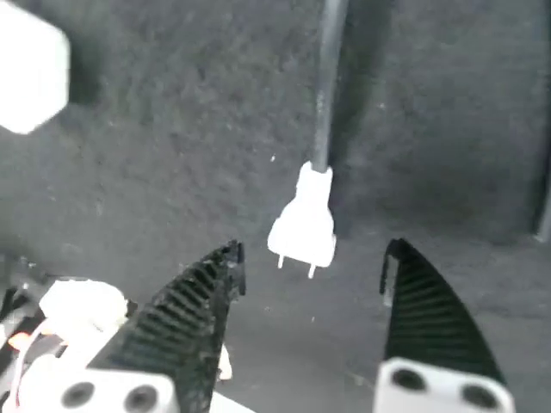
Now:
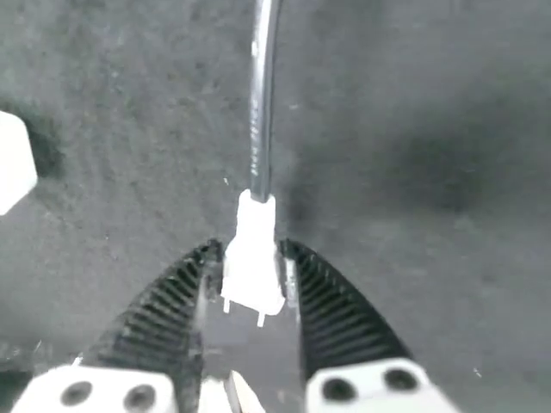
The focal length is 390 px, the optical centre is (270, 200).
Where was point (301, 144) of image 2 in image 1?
[368, 144]
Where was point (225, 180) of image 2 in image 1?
[272, 158]
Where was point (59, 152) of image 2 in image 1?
[99, 82]
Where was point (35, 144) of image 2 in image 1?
[74, 66]
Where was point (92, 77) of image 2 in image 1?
[162, 13]
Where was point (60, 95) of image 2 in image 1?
[119, 21]
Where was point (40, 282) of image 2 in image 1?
[39, 205]
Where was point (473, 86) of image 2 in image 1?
out of view
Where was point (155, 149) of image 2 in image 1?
[207, 107]
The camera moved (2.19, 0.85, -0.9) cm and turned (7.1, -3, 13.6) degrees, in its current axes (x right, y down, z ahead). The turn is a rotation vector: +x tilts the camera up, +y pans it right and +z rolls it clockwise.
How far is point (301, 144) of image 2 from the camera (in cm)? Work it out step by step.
Match in image 1: (368, 144)
Lens distortion: small
Without the rotation = (368, 144) rotated by (-7.1, 3, -13.6) degrees = (378, 168)
Disparity in x = 378 - 301 = 77 px
Pixels from centre = 378 - 270 = 108 px
Depth = (focal length * move right - pixels from centre * move ahead) / disparity = (390 * 2.19 - 108 * (-0.9)) / 77 = (854.1 - (-97.2)) / 77 = 951.3 / 77 = 12.4 cm
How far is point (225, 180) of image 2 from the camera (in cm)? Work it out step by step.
Match in image 1: (272, 158)
Lens distortion: small
Without the rotation = (272, 158) rotated by (-7.1, 3, -13.6) degrees = (288, 204)
Disparity in x = 288 - 225 = 63 px
Pixels from centre = 288 - 270 = 18 px
Depth = (focal length * move right - pixels from centre * move ahead) / disparity = (390 * 2.19 - 18 * (-0.9)) / 63 = (854.1 - (-16.2)) / 63 = 870.3 / 63 = 13.8 cm
